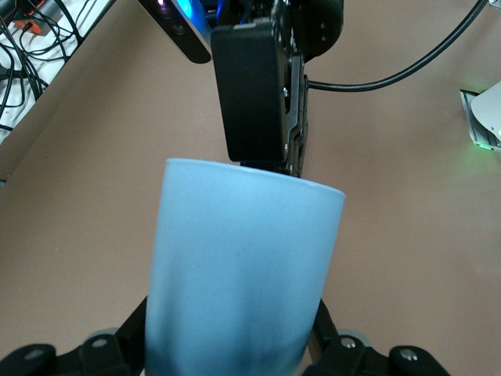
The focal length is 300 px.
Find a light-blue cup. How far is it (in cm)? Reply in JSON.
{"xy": [246, 238], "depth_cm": 9.3}
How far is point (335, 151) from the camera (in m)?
0.627
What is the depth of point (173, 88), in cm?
62.8
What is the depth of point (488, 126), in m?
0.730
